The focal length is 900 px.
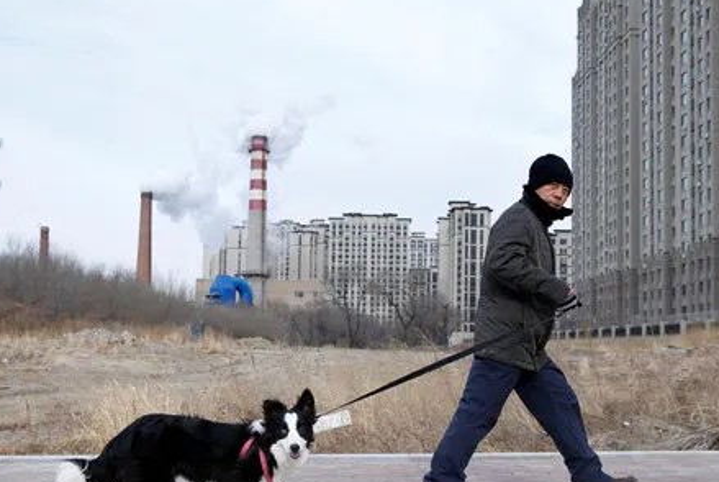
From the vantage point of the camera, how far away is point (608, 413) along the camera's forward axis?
10.7 m

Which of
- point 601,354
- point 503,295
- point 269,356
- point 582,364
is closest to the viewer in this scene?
point 503,295

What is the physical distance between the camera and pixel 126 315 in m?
51.5

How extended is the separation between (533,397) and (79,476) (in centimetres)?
280

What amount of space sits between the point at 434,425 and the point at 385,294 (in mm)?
55198

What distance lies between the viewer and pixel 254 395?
11.4 metres

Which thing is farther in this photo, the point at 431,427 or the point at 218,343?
the point at 218,343

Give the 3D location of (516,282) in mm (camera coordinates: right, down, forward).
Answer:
(943, 252, 5407)

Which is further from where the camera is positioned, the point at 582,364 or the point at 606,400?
the point at 582,364

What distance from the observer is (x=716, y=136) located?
7643 centimetres

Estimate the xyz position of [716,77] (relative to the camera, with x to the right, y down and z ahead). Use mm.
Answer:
(30099, -13706, 77092)

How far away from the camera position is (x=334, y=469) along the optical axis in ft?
23.4

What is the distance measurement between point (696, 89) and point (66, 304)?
5874 centimetres

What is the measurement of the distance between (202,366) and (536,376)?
85.7 ft

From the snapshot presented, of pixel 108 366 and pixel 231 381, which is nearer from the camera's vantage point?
pixel 231 381

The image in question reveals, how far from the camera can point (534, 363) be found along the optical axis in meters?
5.54

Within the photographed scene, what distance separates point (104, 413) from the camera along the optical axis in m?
9.27

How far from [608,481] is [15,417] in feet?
33.1

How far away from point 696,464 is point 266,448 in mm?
4284

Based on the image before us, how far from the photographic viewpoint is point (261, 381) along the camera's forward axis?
1390 cm

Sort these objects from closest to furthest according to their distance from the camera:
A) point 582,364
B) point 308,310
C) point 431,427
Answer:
point 431,427 → point 582,364 → point 308,310

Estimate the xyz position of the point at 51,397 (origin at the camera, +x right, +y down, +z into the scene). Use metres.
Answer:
(-6.30, 3.20, 18.12)

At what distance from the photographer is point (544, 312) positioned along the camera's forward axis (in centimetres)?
561
